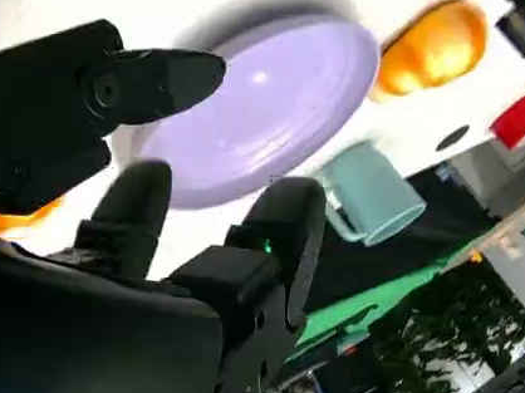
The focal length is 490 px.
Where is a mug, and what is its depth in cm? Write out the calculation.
Pixel: (369, 190)
Opposite edges: (331, 159), (395, 233)
Apparent size = sqrt((395 - 331)^2 + (233 - 159)^2) = 98 px
Actual size ≈ 11.4 cm
Depth = focal length * actual size / apparent size = 490 * 11.4 / 98 = 57.0 cm
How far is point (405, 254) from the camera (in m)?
1.057
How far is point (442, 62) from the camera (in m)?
0.386
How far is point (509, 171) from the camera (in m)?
1.961
